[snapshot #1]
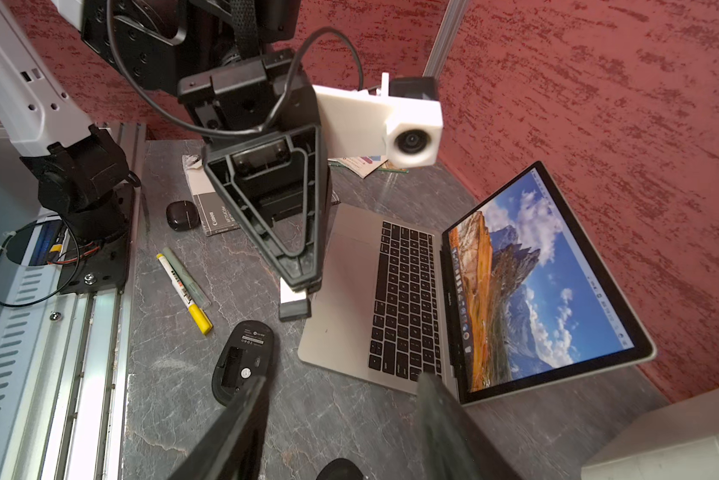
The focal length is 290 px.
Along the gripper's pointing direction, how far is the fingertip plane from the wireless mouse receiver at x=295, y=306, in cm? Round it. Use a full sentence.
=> The fingertips would draw even with the wireless mouse receiver at x=295, y=306 after a forward move of 4 cm.
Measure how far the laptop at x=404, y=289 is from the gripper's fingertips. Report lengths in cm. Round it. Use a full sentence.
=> The laptop at x=404, y=289 is located 40 cm from the end effector's fingertips.
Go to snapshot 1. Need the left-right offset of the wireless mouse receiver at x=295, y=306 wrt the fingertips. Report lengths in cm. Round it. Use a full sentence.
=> The off-center distance of the wireless mouse receiver at x=295, y=306 from the gripper centerline is 2 cm left.
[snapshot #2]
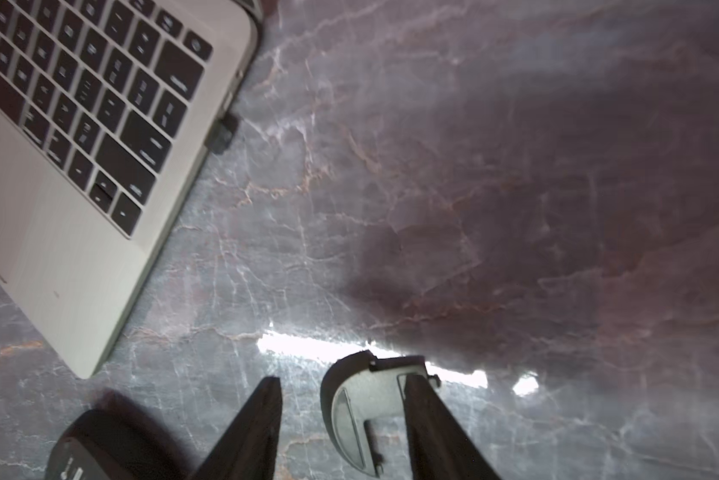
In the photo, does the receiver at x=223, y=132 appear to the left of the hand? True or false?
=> True.
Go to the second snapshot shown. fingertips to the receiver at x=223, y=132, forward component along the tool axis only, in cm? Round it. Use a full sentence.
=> The remaining forward travel before the fingers are even with the receiver at x=223, y=132 is 7 cm.
